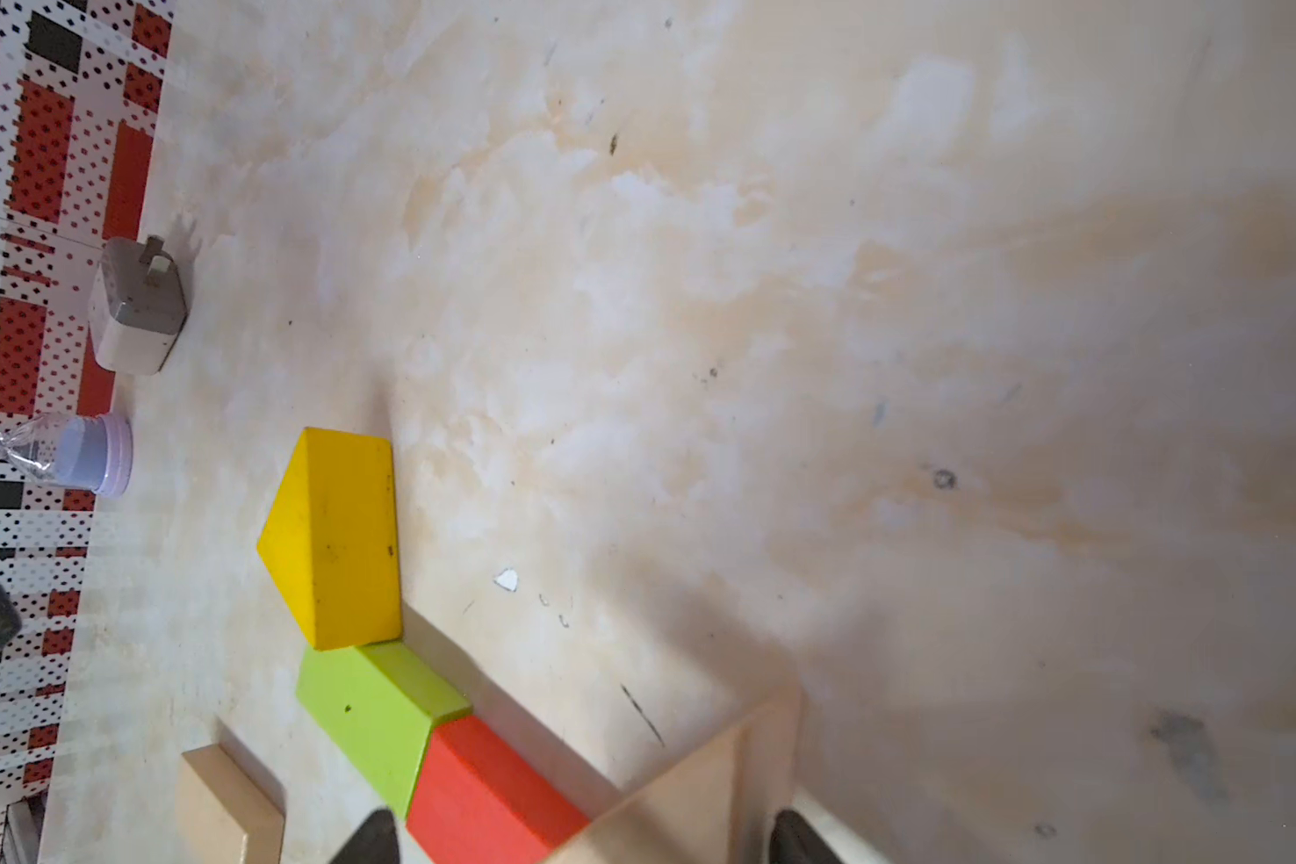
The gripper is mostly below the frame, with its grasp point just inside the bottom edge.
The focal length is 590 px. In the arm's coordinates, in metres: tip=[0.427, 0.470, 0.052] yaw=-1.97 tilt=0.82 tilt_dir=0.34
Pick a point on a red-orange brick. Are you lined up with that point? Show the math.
Red-orange brick: at (500, 845)
Spot straight below the gripper: (598, 838)
Error right in the picture ~ -0.037 m
Error up in the picture ~ -0.016 m
Picture right, in the arm's axes = (cos(yaw), sin(yaw)) = (cos(-1.97), sin(-1.97)) = (-0.389, -0.921)
Picture up, in the arm's axes = (-sin(yaw), cos(yaw)) = (0.921, -0.389)
Move = error right * picture right + error up * picture up = -0.037 * (-0.389, -0.921) + (-0.016) * (0.921, -0.389) = (0.000, 0.040) m
New position = tip + move = (0.427, 0.470) + (0.000, 0.040) = (0.427, 0.510) m
Length of the move = sqrt(0.000**2 + 0.040**2) = 0.040 m
Lined up (within 0.02 m)? 0.040 >= 0.02, so no
